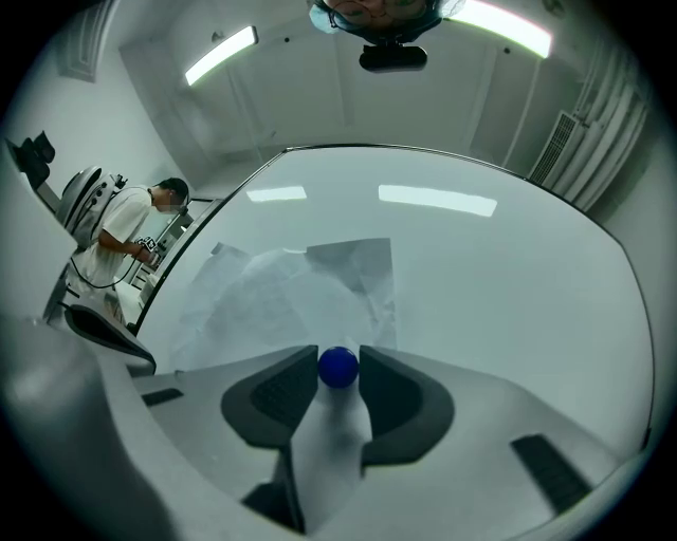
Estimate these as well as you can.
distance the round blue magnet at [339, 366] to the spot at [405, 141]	84.2 inches
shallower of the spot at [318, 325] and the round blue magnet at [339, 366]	the round blue magnet at [339, 366]
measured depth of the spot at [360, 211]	7.7 inches
